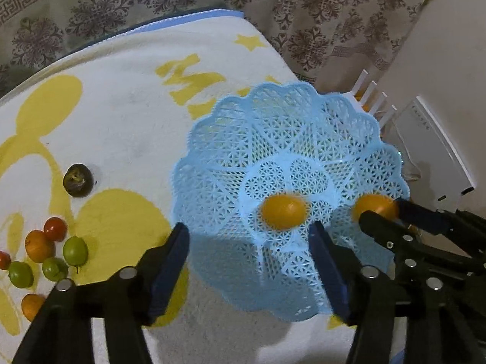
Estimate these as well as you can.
Query: Across, is the orange at (284,212) bigger than 4 inches? (Y/N)
Result: N
Query: Depth to the blue basket, please. [inches]
Result: 10 inches
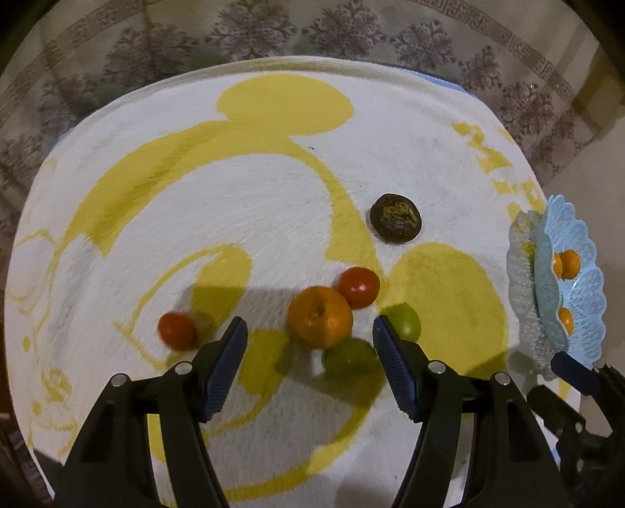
Query: Depth to the orange at (320,318), please. [inches]
Result: 5 inches
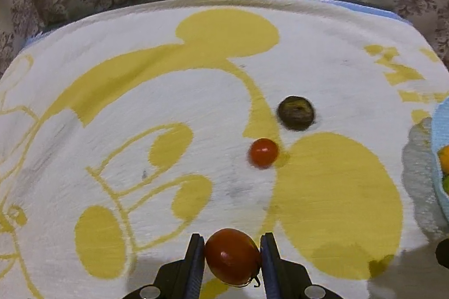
Query: Depth to the dark brown fruit at (296,113), please. [inches]
Result: 11 inches
